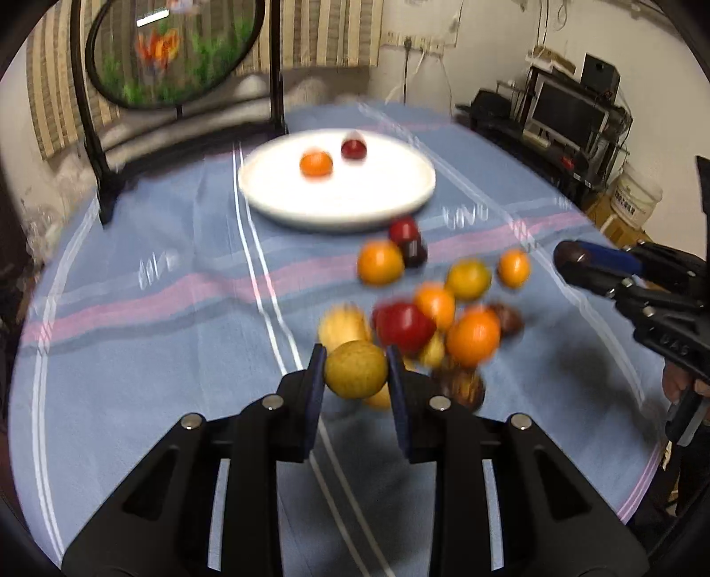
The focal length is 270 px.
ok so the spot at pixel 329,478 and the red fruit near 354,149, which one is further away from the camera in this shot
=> the red fruit near 354,149
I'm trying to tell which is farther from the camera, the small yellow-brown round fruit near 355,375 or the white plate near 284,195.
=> the white plate
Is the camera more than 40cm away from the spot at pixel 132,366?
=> no
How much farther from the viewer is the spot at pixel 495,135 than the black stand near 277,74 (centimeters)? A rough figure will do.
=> approx. 66cm
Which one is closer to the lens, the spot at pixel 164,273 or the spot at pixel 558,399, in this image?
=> the spot at pixel 558,399
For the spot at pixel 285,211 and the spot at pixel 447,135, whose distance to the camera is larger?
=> the spot at pixel 447,135
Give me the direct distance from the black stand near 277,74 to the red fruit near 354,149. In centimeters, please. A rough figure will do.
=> approx. 20cm
